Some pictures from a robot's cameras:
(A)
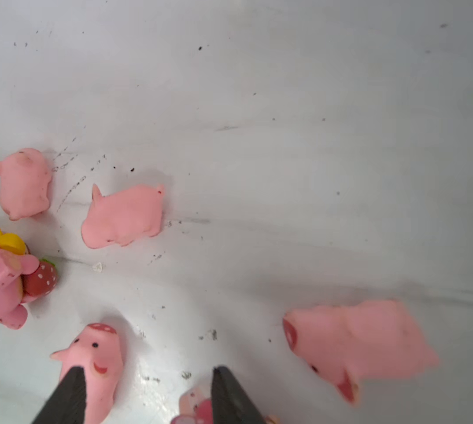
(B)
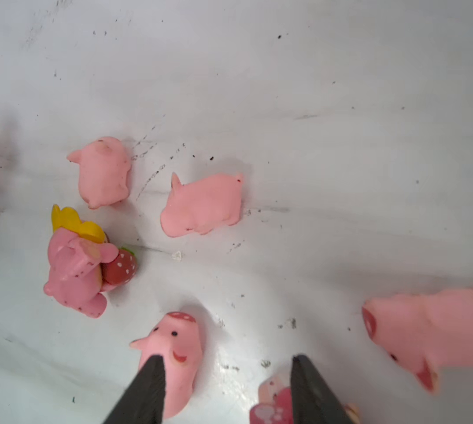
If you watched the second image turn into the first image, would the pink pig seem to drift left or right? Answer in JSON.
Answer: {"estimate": "left"}
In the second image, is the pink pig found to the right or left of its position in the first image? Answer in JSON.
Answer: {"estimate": "right"}
